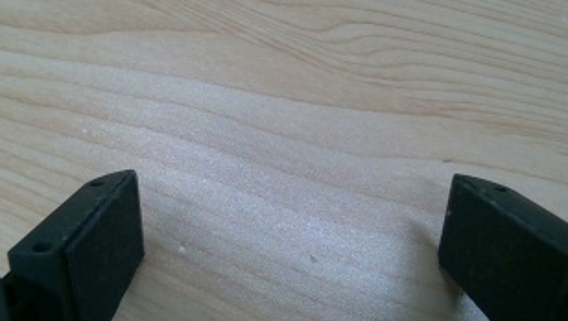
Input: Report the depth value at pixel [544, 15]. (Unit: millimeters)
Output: Around 184mm
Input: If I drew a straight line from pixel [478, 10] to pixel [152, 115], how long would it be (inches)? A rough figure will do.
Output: Around 6in
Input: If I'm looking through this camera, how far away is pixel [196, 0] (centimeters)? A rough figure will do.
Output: Around 18cm
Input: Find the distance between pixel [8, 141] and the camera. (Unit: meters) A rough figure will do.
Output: Around 0.15m
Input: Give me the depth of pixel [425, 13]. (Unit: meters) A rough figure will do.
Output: Around 0.18m
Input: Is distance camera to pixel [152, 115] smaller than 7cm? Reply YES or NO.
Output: NO
